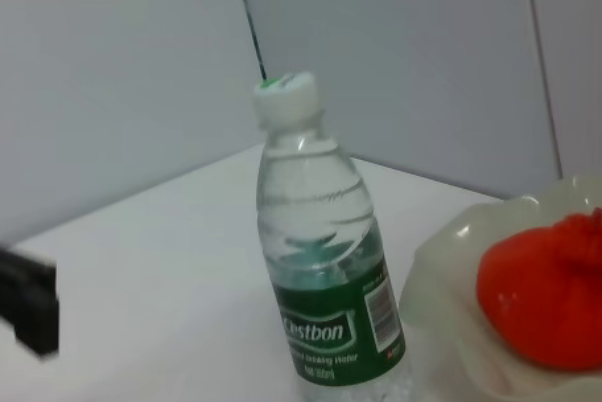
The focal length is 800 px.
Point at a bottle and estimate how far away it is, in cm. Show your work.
Position in the image: (320, 232)
Edge pixels: (266, 265), (379, 237)
Apparent size = sqrt((379 - 266)^2 + (265 - 237)^2) = 116 px
Physical size ≈ 5.8 cm
Distance from the camera = focal length * physical size / apparent size = 800 * 5.8 / 116 = 40.0 cm
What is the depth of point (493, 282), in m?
0.420
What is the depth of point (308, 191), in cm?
38.5
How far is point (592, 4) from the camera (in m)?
0.489
